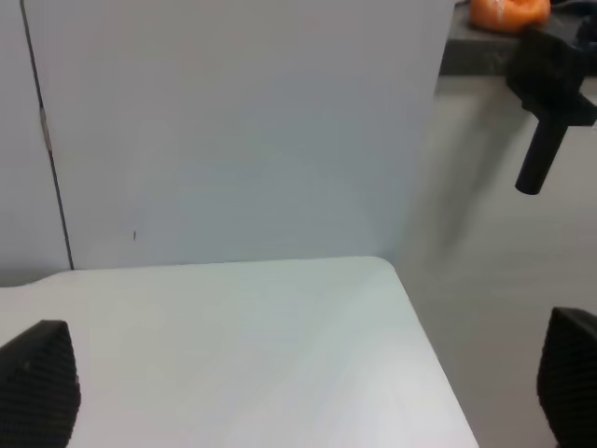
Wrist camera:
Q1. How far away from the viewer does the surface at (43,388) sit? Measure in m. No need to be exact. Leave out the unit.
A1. 0.10

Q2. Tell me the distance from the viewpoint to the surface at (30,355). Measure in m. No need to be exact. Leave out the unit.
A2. 0.10

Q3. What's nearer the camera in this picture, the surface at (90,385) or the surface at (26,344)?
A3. surface at (26,344)

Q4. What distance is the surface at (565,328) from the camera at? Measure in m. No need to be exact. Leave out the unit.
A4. 0.11

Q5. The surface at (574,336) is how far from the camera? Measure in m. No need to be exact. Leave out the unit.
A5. 0.11

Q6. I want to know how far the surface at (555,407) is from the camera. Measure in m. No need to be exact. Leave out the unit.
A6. 0.12

